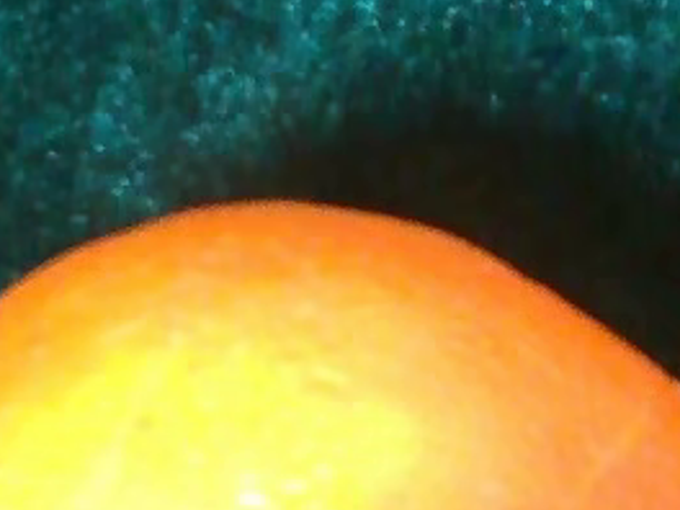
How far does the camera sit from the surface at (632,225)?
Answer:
About 14.8 centimeters.
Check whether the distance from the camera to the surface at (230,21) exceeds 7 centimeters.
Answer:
Yes.
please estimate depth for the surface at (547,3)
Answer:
About 15.1 centimeters.
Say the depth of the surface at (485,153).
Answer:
About 14.9 centimeters.
